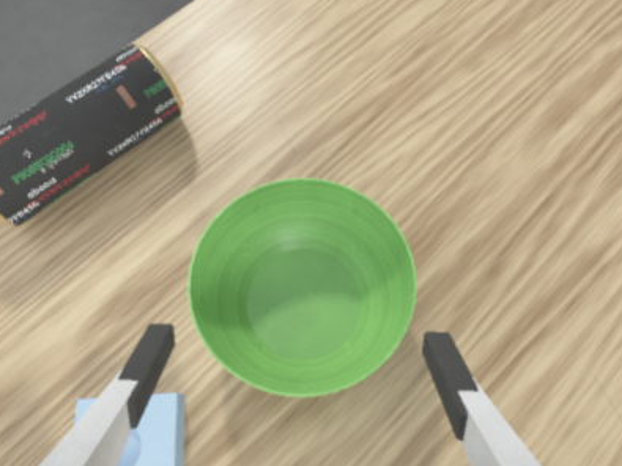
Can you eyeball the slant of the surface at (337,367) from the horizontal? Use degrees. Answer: 50°
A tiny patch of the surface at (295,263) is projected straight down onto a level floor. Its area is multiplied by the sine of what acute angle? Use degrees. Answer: 90°
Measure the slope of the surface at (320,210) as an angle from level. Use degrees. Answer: 65°
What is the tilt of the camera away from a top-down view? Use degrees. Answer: 24°
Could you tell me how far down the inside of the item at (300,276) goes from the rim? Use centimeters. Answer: 5 cm
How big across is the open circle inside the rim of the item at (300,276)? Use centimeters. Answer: 11 cm
